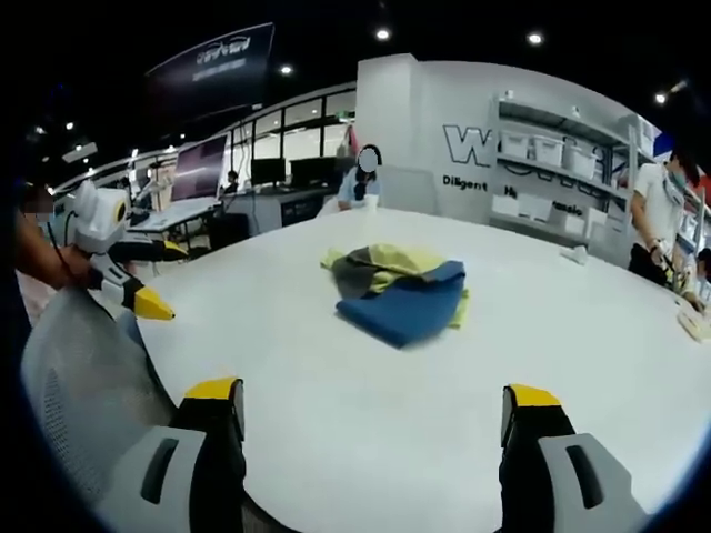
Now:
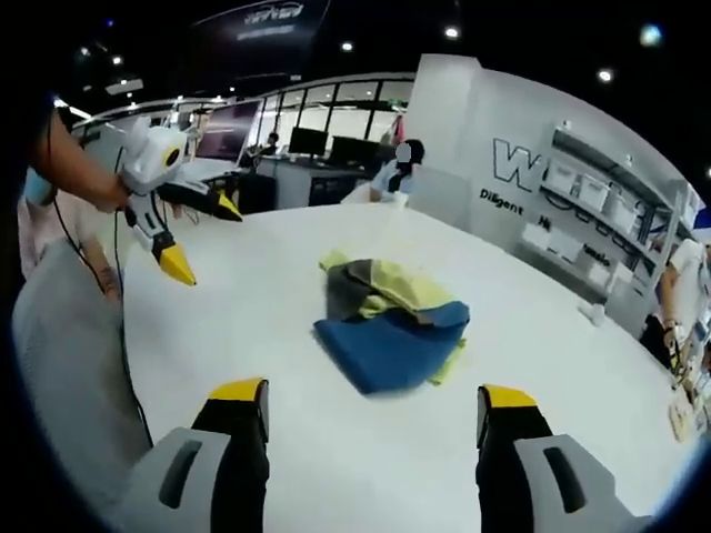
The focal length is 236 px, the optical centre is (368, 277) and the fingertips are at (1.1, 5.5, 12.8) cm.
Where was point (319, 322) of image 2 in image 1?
[339, 303]
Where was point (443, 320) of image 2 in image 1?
[444, 275]
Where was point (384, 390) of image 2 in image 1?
[414, 340]
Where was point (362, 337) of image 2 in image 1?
[381, 304]
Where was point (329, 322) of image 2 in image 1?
[348, 301]
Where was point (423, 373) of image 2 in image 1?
[442, 320]
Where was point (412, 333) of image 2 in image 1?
[422, 292]
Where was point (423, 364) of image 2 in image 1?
[440, 313]
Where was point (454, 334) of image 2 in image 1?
[457, 285]
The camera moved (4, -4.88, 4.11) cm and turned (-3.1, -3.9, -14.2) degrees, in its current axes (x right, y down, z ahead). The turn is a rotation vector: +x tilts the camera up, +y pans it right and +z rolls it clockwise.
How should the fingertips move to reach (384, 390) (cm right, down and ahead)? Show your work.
In image 1: (414, 340)
Lens distortion: too large to triangulate
Depth ≈ 23.8 cm
Right of the camera ≈ 1.8 cm
Down from the camera ≈ 12.4 cm
From the fingertips = (right, down, depth) − fingertips = (1.8, 12.4, 23.8) − (1.1, 5.5, 12.8) = (0.7, 6.9, 11.0) cm
Is that point where the fingertips would close? no
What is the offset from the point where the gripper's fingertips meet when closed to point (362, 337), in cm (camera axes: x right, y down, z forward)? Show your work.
In image 1: (381, 304)
Lens distortion: small
Corrected for the turn = (381, 304) rotated by (3.1, 3.9, 14.2) degrees = (391, 296)
Shift in y = 296 − 337 = -41 px
Pixels from centre = 296 − 277 = 19 px
Depth = (focal length × move down − pixels from centre × move ahead) ÷ shift = (236 × (-4.88) − 19 × 4.11) ÷ (-41) = (-1151.68 − 78.09) ÷ (-41) = -1229.77 ÷ (-41) = 30.0 cm
Right of the camera = (x − centre x) × depth ÷ focal length = (362 − 368) × 30.0 ÷ 236 = -0.8 cm
Down from the camera = (y − centre y) × depth ÷ focal length = (337 − 277) × 30.0 ÷ 236 = 7.6 cm
From the fingertips = (right, down, depth) − fingertips = (-0.8, 7.6, 30.0) − (1.1, 5.5, 12.8) = (-1.9, 2.1, 17.2) cm
Is that point where the fingertips would close? no
